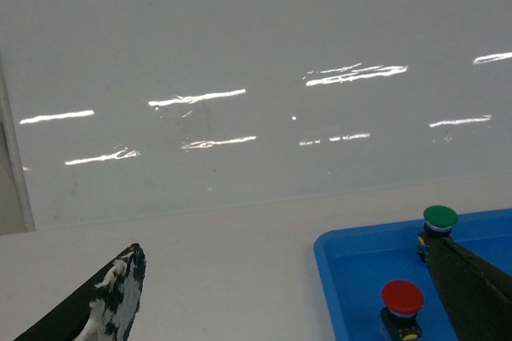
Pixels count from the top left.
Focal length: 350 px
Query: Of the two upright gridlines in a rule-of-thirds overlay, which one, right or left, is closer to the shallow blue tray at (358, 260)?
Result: right
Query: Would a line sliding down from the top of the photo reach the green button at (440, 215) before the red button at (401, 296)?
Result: yes
